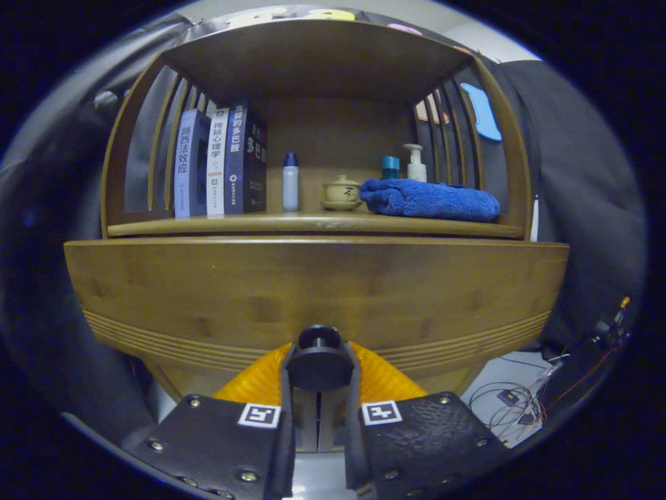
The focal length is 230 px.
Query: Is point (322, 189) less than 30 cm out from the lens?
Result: nope
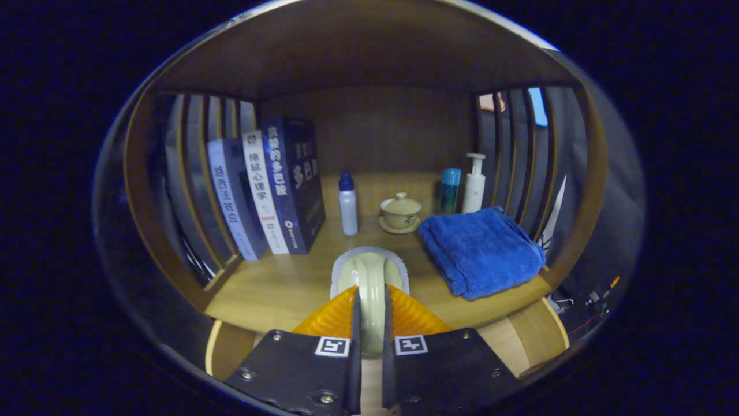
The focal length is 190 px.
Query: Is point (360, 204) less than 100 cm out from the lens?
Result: yep
